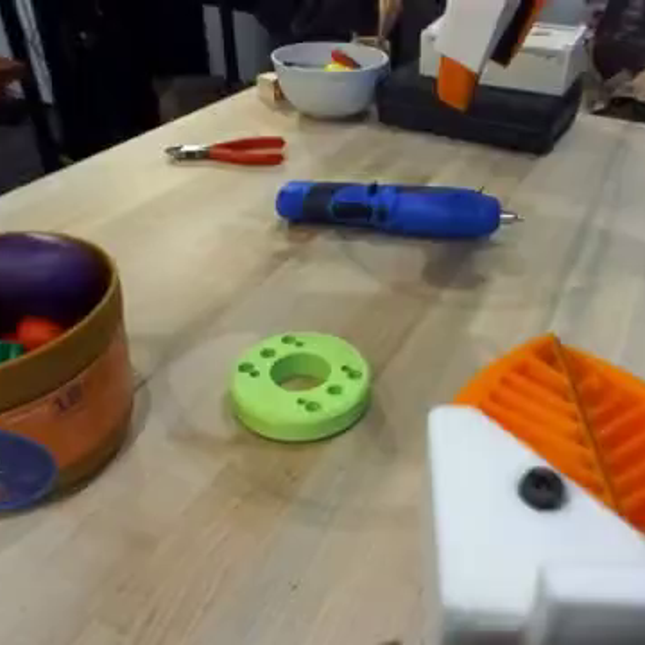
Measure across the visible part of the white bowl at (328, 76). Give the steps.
True span ≈ 12.7 cm
Opposite edges: (276, 79), (377, 79)
Span in pixels = 377 - 276 = 101 px
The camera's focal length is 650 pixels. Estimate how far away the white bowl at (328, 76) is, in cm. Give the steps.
Depth = focal length · true span / span in pixels = 650 · 12.7 / 101 = 81.7 cm
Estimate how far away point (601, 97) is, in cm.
153.9
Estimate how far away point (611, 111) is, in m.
1.460
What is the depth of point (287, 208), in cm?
59.8
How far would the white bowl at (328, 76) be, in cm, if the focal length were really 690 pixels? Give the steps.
Depth = focal length · true span / span in pixels = 690 · 12.7 / 101 = 86.8 cm
